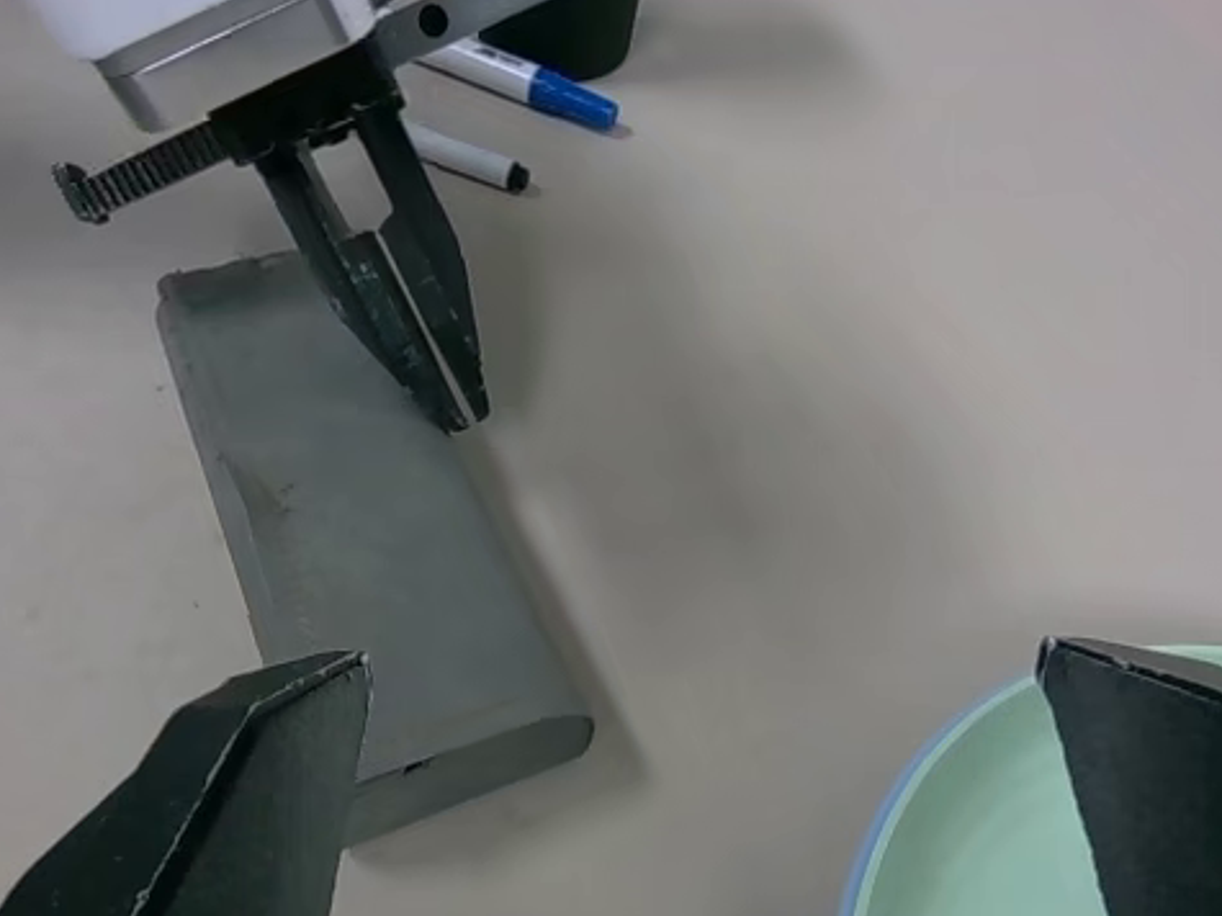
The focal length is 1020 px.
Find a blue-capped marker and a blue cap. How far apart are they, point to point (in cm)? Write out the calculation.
Blue-capped marker: pixel (479, 65), depth ~ 34.4 cm
Blue cap: pixel (554, 96), depth ~ 34.0 cm
Difference in the image plane ~ 2.8 cm
Depth difference = 34.4 - 34.0 = 0.4 cm
Total distance = sqrt(difference in the image plane**2 + depth difference**2) = sqrt(2.8**2 + 0.4**2) = 2.8 cm
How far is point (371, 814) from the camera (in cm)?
20.0
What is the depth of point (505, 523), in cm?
25.2
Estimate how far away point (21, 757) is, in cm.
20.8
